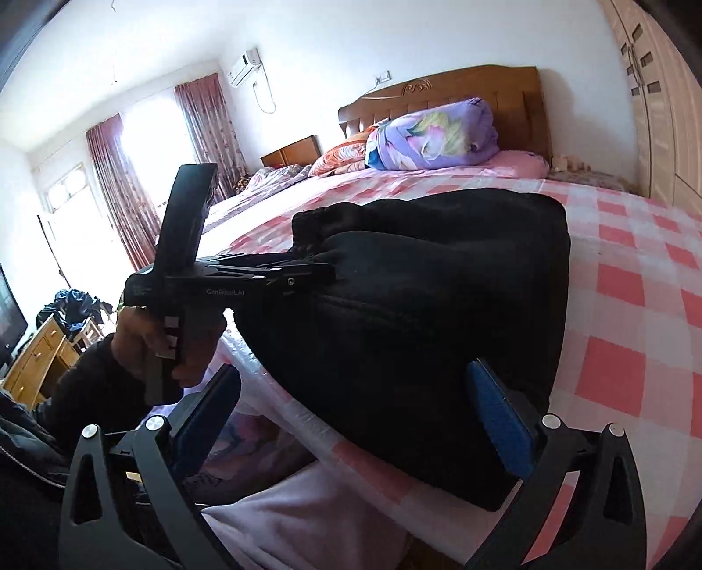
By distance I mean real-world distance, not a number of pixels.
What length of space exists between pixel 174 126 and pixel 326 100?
109.06 inches

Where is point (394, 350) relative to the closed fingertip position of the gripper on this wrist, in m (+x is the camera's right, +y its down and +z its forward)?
(0.018, -0.009, -0.002)

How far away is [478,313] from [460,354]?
0.02 meters

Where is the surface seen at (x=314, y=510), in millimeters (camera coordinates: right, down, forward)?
(-38, 207, 194)

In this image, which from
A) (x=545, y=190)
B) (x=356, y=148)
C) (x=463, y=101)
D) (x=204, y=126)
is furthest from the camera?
(x=204, y=126)

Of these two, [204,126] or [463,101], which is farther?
[204,126]

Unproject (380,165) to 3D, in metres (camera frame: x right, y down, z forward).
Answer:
(0.150, -0.708, 1.394)

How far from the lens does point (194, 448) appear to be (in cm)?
6.3

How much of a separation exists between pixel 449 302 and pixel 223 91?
5078 millimetres

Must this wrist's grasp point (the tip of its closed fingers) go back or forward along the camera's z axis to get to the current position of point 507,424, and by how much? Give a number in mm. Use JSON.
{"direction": "back", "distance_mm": 60}

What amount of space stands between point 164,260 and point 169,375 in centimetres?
10.3

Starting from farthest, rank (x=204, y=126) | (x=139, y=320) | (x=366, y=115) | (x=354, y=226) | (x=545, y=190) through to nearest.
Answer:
(x=204, y=126)
(x=366, y=115)
(x=545, y=190)
(x=354, y=226)
(x=139, y=320)

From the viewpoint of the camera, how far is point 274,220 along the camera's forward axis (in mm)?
638

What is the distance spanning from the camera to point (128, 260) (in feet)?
9.82

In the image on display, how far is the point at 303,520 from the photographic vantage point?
184 millimetres

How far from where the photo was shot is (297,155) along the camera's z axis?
117.55 inches

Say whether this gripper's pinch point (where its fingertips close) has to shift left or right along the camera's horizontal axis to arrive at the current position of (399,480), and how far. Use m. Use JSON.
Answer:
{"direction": "right", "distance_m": 0.024}

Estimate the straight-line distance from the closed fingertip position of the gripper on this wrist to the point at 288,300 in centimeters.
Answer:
7.3

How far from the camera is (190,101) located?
2.92m

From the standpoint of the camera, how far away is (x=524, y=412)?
6.7cm

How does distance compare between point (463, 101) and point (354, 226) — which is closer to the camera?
point (354, 226)

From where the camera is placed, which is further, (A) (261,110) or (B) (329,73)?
(A) (261,110)

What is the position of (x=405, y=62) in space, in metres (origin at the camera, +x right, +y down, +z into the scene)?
(0.387, -1.721, 1.448)

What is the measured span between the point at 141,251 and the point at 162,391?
4306 millimetres

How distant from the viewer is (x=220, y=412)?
0.274 feet

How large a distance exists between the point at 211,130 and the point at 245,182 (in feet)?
3.69

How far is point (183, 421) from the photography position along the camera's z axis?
6.5 cm
